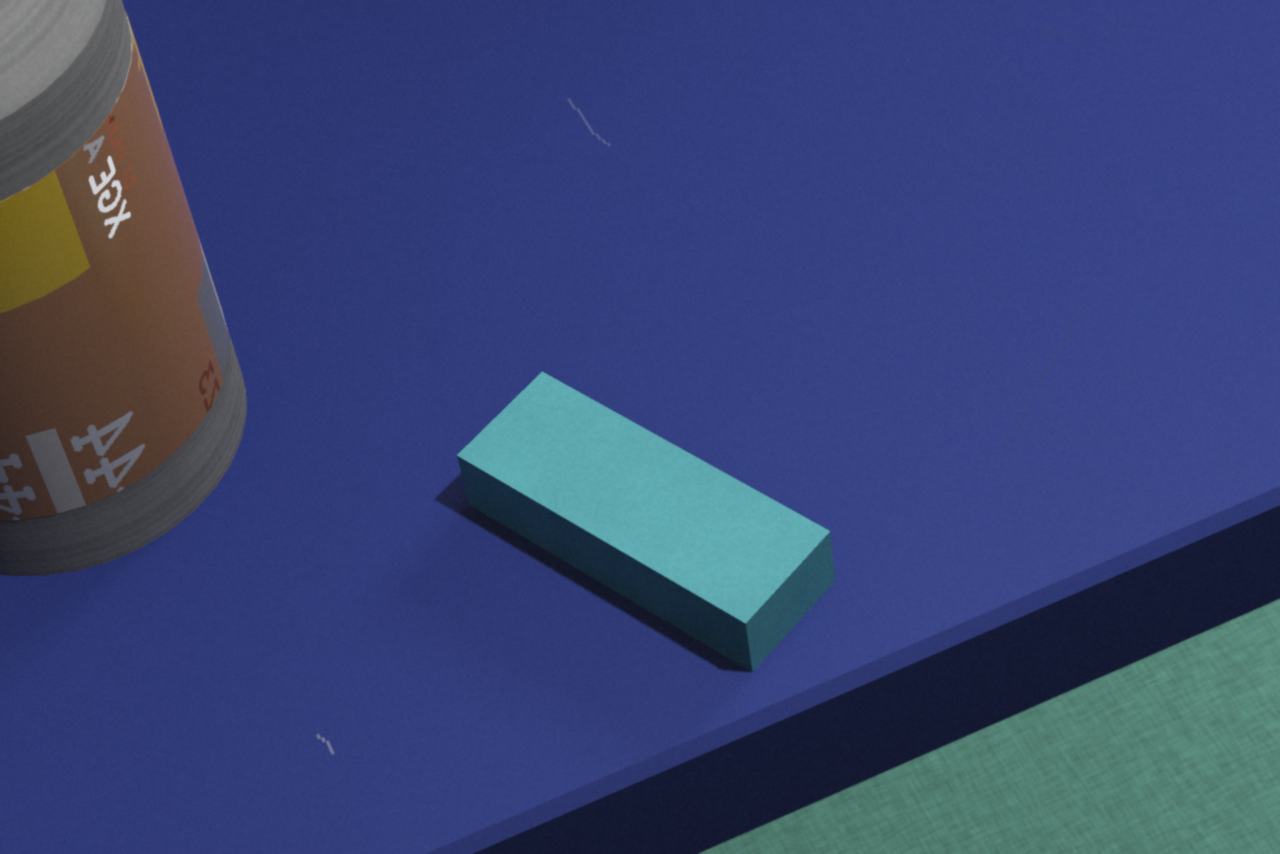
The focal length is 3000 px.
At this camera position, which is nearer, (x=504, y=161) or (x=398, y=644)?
(x=398, y=644)

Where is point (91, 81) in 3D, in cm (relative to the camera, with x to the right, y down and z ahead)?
(-7.9, -5.0, 43.4)

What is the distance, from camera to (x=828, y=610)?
47.0cm

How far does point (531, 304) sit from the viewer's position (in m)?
0.52

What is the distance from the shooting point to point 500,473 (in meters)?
0.48

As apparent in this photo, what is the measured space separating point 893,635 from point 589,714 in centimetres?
4.9

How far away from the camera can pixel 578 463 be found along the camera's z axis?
1.570ft

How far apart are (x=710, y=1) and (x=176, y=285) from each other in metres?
0.14

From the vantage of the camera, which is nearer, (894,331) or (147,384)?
(147,384)

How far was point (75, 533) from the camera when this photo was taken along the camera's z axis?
48.6 cm

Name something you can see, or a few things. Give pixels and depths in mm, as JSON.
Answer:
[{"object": "block", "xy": [648, 520], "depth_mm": 469}]

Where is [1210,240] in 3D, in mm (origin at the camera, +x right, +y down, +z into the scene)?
(97, -32, 512)

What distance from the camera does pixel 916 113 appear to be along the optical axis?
53.9 centimetres

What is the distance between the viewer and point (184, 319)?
0.48m

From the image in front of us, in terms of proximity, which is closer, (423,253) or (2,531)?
(2,531)

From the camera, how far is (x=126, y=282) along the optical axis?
45.8 cm

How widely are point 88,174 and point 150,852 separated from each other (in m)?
0.10

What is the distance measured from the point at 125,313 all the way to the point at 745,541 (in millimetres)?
102
